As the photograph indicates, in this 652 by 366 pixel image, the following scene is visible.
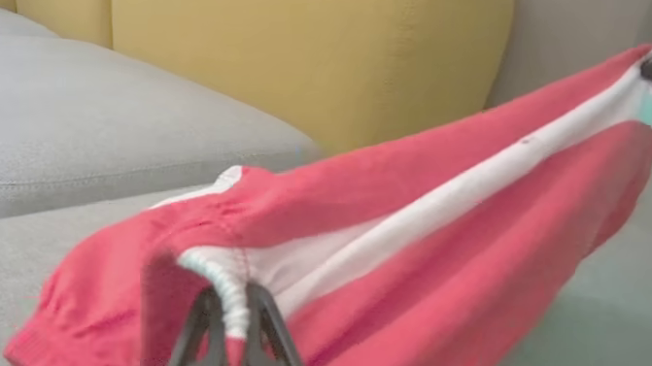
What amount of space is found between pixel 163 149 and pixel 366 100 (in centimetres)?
35.5

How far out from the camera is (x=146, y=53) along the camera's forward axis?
53.30 inches

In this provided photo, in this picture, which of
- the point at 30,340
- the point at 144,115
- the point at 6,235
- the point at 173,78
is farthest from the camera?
the point at 173,78

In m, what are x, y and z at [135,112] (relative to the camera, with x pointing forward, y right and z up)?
(0.679, -0.276, 0.106)

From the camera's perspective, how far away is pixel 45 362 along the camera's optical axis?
0.468ft

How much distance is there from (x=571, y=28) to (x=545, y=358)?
759 mm

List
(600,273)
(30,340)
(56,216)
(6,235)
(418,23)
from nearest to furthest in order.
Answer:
1. (30,340)
2. (6,235)
3. (56,216)
4. (600,273)
5. (418,23)

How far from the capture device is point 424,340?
13.2 cm

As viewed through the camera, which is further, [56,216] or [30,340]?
[56,216]

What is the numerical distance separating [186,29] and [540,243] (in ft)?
3.77

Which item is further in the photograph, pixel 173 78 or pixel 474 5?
pixel 173 78

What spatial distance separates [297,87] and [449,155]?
2.503 ft

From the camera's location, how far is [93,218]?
0.33 meters

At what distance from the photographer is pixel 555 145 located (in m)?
0.20

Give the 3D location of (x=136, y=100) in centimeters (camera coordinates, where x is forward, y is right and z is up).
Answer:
(73.5, -29.6, 13.2)

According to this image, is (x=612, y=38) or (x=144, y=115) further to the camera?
(x=612, y=38)

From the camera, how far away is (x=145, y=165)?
1.896 feet

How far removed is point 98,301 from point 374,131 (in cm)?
69.2

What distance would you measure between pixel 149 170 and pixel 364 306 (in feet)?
1.67

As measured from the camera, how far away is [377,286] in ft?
0.43

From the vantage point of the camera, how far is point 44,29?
1640 millimetres

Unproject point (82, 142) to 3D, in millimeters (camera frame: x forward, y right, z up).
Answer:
(562, -301, 55)

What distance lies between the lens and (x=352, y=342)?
4.96 inches
